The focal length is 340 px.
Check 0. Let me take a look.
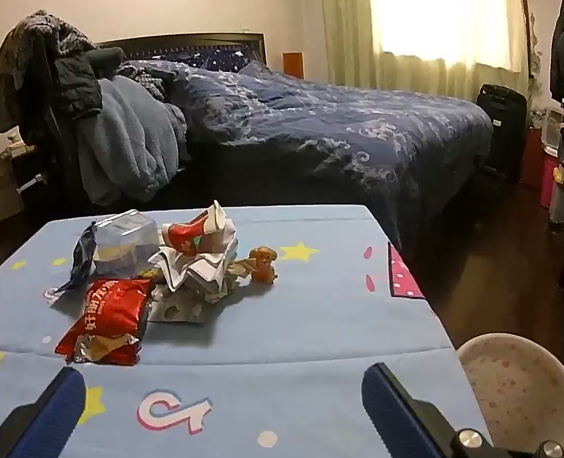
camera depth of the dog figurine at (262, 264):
34.5 centimeters
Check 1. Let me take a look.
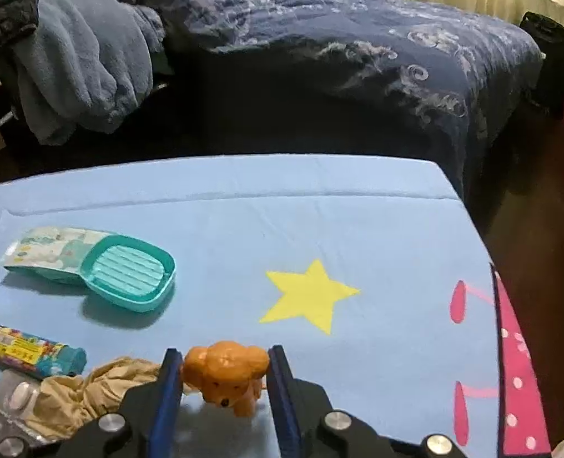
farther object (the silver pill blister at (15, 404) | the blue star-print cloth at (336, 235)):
The blue star-print cloth
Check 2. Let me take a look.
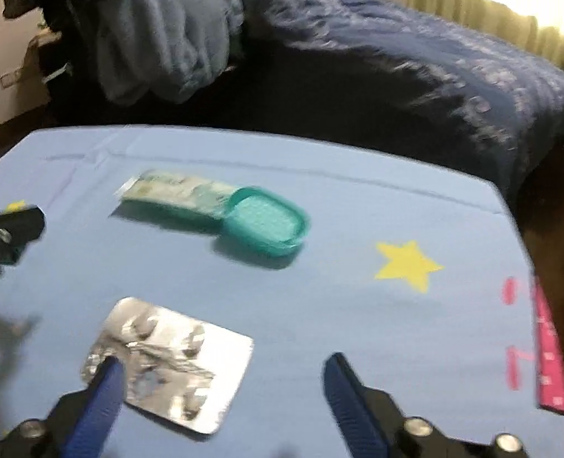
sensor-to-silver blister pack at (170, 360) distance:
15.3 centimeters
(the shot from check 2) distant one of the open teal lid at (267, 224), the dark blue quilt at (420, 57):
The dark blue quilt
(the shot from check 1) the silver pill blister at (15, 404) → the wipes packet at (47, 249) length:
10.8 centimeters
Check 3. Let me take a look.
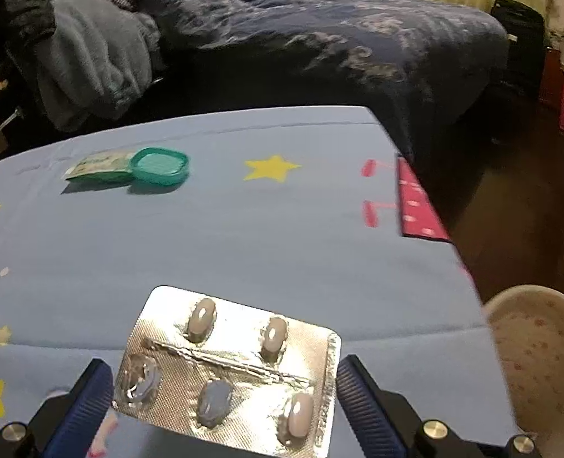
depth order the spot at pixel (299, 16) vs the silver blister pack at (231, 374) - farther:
The spot at pixel (299, 16)
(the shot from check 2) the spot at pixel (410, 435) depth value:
6.9 centimeters
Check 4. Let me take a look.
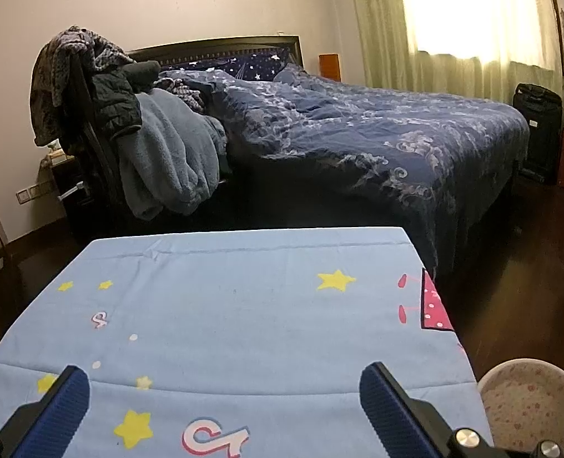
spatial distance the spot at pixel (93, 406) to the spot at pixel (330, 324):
25.9 centimeters
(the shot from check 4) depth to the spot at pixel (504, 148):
115.0 centimeters
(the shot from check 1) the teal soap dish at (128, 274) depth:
17.3 centimeters
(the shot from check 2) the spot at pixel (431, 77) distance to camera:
48.4 centimeters
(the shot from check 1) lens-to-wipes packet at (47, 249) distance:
18.9 centimeters
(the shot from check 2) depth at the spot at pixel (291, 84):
71.3 centimeters
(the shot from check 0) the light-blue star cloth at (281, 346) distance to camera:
27.5 centimeters
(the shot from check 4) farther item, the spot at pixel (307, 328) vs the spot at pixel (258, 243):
The spot at pixel (258, 243)
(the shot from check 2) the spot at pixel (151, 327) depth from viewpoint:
16.6 centimeters
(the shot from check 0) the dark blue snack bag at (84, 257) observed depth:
34.6 centimeters
